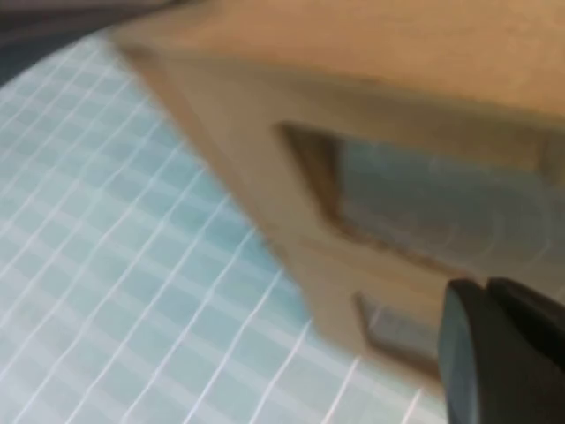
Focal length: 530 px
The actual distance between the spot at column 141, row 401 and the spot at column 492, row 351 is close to 15.7in.
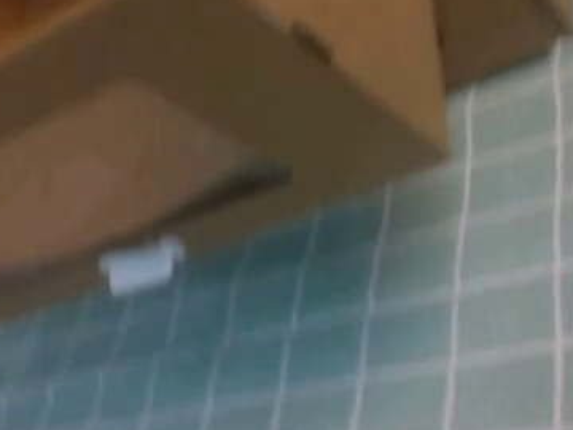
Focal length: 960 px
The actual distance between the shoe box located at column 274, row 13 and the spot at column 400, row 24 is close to 2.8in.
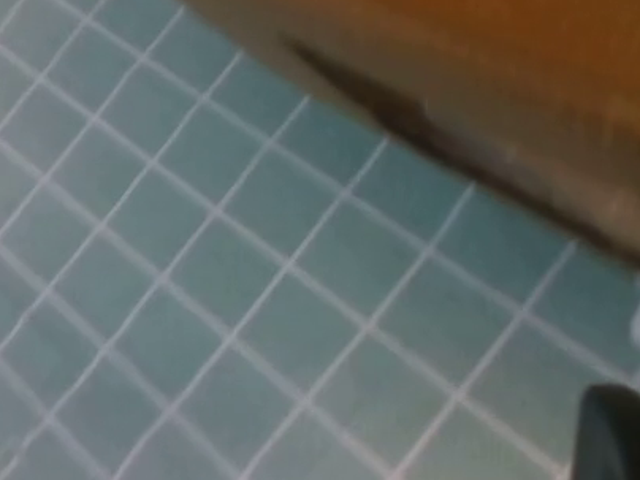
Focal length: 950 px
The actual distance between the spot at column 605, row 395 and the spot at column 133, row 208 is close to 14.2in.
